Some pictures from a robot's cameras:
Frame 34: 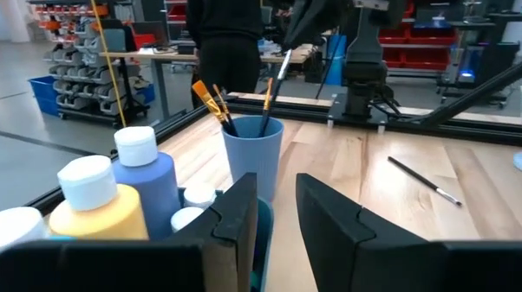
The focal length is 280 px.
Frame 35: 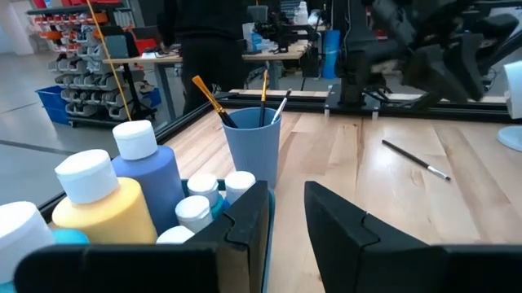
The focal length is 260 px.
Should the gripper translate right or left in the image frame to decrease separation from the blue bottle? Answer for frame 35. Left
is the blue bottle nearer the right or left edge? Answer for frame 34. Left
